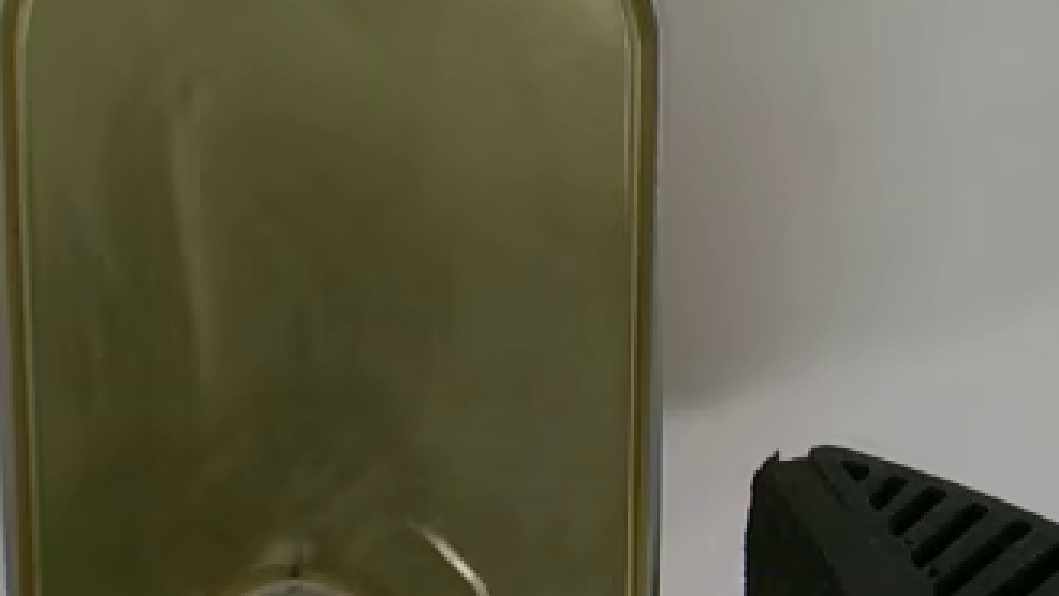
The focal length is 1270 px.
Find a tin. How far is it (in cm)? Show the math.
Position in the image: (333, 217)
Edge pixels: (8, 410), (651, 410)
Size in the image = 651 - 8 = 643 px
Actual size ~ 5.6 cm
Depth = focal length * actual size / size in the image = 1270 * 5.6 / 643 = 11.1 cm
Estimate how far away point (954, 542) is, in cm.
9.7
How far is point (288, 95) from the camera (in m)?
0.11
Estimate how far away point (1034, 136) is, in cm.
16.1
